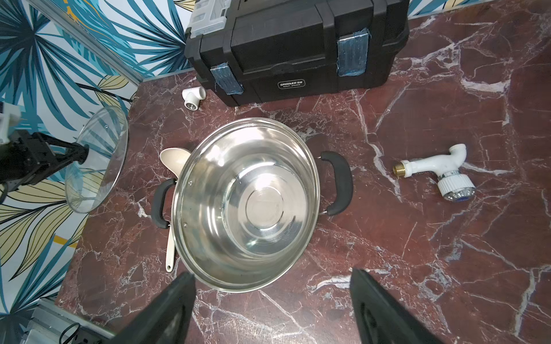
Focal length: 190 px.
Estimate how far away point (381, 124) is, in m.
0.385
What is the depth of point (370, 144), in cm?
38.0
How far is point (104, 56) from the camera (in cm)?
67.4
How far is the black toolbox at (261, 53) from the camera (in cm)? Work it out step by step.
Real size ~ 39.6 cm
Edges: (184, 53), (396, 53)
Apparent size = 396 - 184 = 212 px
Depth = focal length * real size / apparent size = 190 * 39.6 / 212 = 35.5 cm
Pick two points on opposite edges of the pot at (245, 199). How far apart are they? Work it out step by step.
Real size ~ 25.4 cm
Edges: (186, 266), (305, 143)
Apparent size = sqrt((305 - 186)**2 + (266 - 143)**2) = 171 px
